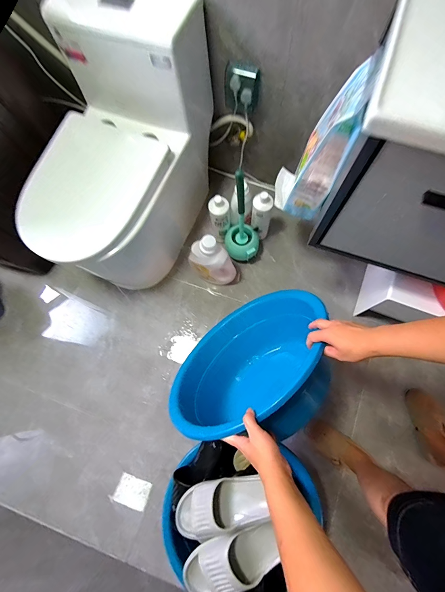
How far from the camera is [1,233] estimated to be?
3.209 feet

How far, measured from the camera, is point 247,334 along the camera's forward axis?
3.034 feet

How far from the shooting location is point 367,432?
1.05m

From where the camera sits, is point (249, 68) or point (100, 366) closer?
point (249, 68)

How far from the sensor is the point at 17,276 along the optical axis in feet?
4.39

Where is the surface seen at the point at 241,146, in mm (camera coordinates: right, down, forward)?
(74, -579, 1133)

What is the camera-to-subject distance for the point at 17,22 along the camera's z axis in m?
0.87

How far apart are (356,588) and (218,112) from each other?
121.7cm

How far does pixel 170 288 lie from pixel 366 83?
3.030ft

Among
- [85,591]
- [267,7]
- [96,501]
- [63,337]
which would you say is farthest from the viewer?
[63,337]

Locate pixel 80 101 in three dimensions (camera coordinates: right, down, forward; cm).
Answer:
(-51.9, -71.1, 107.7)

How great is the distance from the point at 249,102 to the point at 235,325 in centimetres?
72.7

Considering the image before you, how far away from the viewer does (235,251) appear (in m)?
1.16

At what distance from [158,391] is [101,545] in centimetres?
51.1

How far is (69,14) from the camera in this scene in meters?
0.75

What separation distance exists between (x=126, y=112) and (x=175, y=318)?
751 millimetres

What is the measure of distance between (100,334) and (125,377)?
205 millimetres

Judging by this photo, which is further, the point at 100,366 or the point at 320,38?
the point at 100,366

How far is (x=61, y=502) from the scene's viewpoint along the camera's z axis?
3.344 feet

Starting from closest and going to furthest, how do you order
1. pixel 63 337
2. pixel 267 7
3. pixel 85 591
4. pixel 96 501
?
1. pixel 267 7
2. pixel 85 591
3. pixel 96 501
4. pixel 63 337

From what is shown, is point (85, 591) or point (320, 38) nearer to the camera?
point (320, 38)

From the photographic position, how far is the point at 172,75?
0.78 metres

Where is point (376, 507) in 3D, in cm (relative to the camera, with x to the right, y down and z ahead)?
(36.5, 50.3, 68.6)
